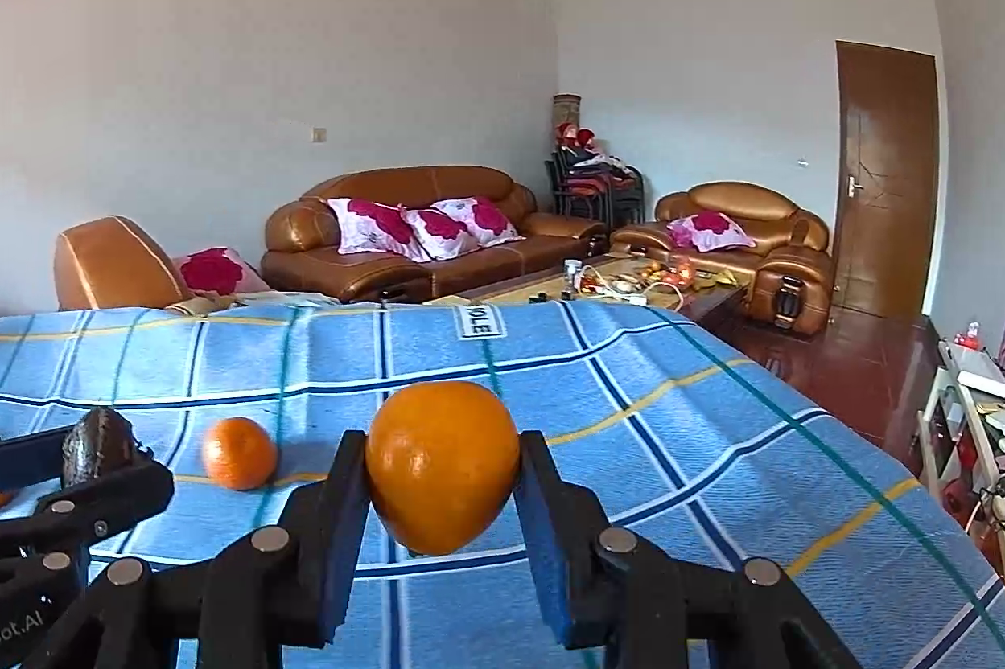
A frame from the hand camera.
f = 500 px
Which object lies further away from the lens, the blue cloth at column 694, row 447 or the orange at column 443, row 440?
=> Farther: the blue cloth
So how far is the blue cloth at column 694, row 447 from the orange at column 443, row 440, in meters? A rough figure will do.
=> Around 0.21m.
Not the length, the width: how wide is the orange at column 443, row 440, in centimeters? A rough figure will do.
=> It's about 3cm across.
